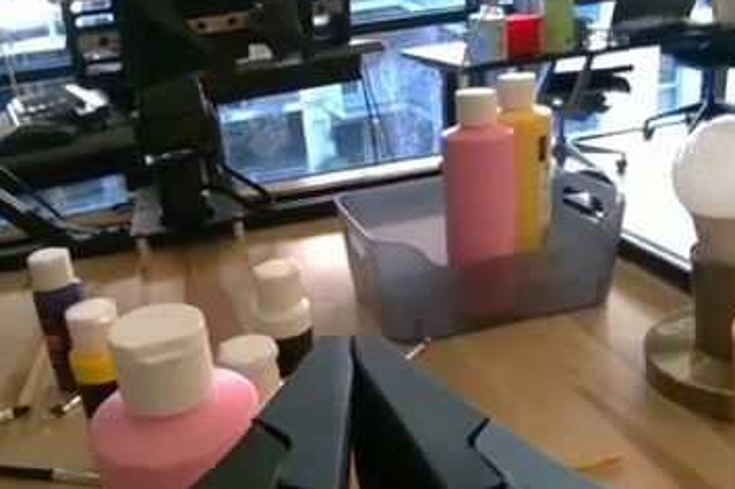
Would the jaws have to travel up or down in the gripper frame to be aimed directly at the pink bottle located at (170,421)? down
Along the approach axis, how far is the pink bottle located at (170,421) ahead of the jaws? 5.9 centimeters
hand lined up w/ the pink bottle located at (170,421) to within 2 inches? no
